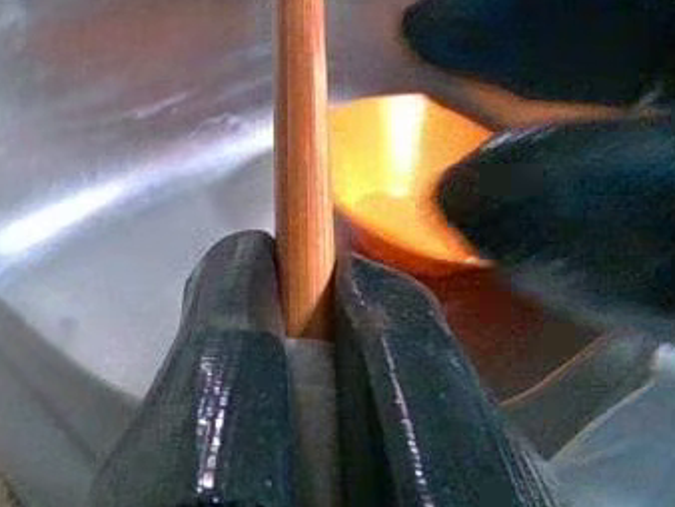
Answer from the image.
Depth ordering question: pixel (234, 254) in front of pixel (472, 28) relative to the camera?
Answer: yes
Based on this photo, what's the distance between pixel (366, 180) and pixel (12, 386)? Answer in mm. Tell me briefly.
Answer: Just about 398 millimeters.
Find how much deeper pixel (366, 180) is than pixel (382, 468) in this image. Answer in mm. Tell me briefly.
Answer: The gap is 517 millimeters.
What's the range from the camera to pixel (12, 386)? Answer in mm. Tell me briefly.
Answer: 208 millimeters, roughly.
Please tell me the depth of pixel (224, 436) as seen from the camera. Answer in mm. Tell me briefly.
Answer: 62 millimeters or so.
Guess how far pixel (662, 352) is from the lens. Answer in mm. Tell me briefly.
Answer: It's about 246 millimeters away.
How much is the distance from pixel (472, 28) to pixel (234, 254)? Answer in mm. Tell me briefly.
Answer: That's roughly 108 millimeters.
